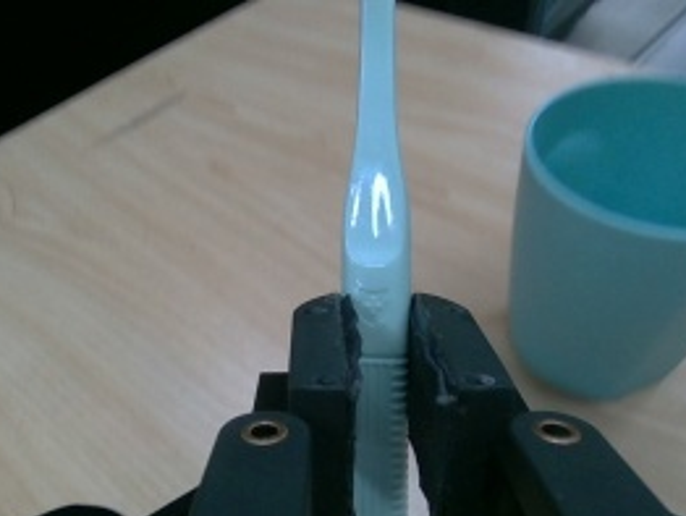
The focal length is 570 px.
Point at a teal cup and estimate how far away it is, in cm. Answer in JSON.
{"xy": [674, 179], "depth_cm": 22.0}
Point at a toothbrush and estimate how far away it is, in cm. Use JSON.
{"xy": [375, 208], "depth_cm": 9.5}
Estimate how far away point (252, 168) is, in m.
0.360
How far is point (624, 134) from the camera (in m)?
0.217
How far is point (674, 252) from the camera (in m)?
0.157
